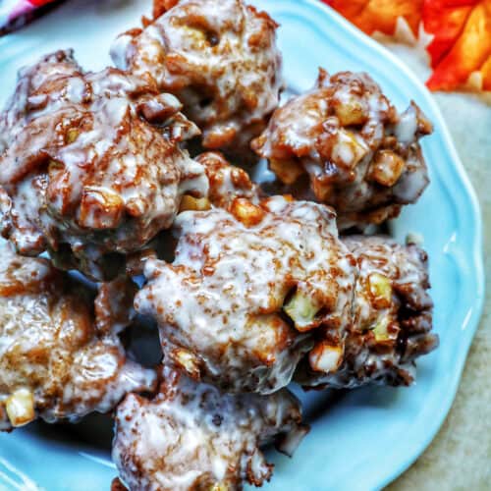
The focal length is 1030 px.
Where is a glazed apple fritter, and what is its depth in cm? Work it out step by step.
Position in the image: (252, 293)
Edges: (160, 330), (351, 255)
Apparent size = √((351 - 160)² + (330 - 255)²) = 205 px
Actual size ≈ 7.5 cm
Depth = focal length × actual size / apparent size = 1030 × 7.5 / 205 = 37.7 cm
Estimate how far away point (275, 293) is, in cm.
37.0
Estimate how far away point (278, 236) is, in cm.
38.3
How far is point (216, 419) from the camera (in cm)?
40.3
